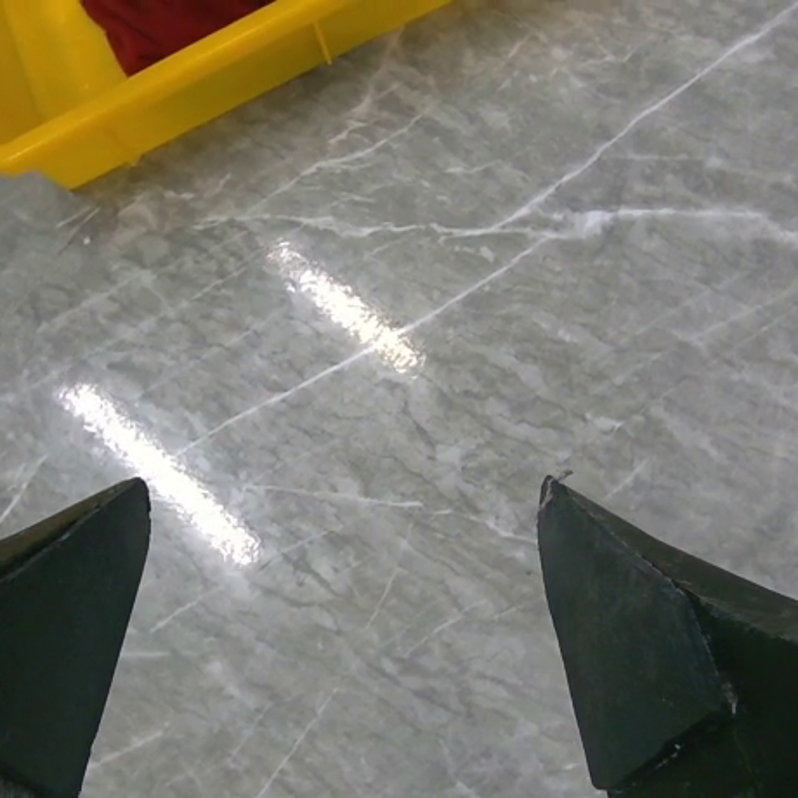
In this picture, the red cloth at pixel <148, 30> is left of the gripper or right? left
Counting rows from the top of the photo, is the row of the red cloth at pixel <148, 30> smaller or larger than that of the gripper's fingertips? smaller
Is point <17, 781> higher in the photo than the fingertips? no
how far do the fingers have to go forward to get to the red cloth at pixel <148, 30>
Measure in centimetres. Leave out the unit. 34
